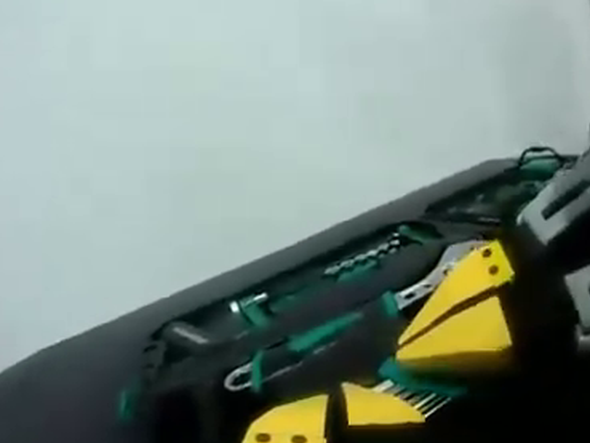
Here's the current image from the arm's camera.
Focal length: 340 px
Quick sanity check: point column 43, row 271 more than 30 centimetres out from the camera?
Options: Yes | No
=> Yes
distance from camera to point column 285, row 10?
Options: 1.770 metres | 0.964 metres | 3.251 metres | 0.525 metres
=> 0.525 metres
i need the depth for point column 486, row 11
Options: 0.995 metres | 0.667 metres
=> 0.667 metres
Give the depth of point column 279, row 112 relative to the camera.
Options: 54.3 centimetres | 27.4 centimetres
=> 54.3 centimetres
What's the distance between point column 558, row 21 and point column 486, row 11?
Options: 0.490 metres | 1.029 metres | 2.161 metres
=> 0.490 metres
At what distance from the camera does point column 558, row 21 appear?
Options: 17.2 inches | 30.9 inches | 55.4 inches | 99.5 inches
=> 30.9 inches
